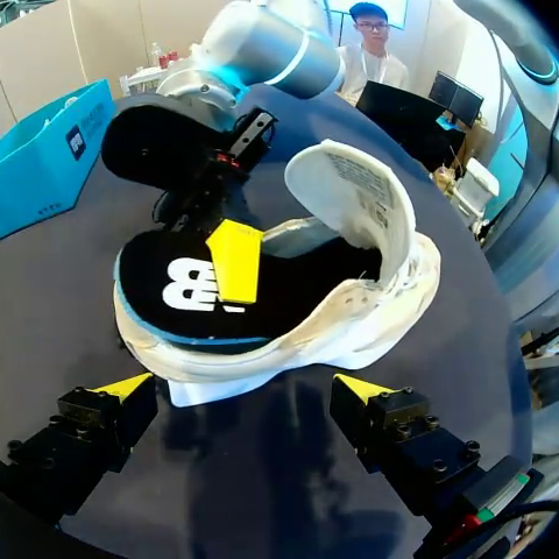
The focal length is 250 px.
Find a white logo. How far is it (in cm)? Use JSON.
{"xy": [189, 294], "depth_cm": 10.9}
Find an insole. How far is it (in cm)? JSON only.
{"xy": [168, 278], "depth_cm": 10.7}
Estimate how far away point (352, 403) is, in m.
0.092
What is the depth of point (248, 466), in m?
0.157
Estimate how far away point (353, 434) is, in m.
0.086
